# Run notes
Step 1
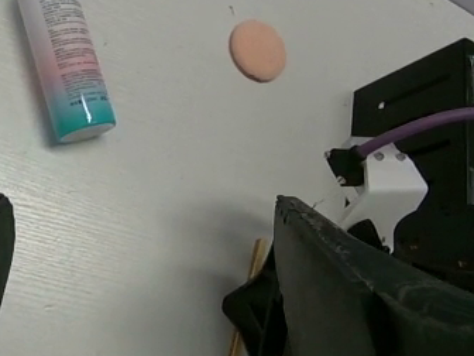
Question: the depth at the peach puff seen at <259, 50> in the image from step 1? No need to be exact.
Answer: 52 cm

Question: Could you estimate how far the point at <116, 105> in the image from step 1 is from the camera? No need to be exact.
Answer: 43 cm

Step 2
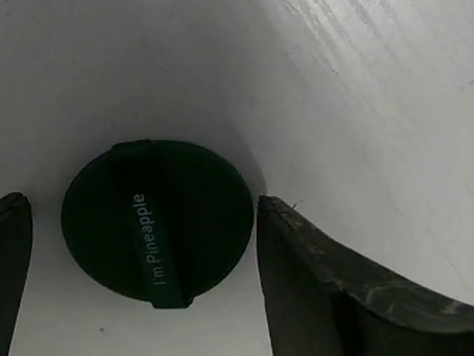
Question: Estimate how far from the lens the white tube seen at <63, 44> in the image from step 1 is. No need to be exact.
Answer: 37 cm

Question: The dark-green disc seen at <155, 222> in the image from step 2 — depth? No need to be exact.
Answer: 14 cm

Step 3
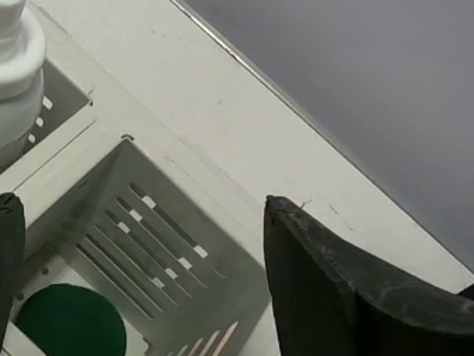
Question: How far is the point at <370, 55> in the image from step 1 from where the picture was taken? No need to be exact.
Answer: 62 cm

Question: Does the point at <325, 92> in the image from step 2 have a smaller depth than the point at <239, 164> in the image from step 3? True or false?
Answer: True

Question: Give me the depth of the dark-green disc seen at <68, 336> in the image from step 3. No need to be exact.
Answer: 25 cm

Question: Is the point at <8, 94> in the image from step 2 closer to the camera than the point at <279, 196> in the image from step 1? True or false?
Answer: True

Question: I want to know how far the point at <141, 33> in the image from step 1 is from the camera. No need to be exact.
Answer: 46 cm

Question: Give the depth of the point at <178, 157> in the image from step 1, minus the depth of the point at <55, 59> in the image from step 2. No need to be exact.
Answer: 33 cm

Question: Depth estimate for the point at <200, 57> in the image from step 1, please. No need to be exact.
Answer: 49 cm

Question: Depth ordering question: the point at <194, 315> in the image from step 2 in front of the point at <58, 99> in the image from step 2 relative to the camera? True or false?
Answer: False

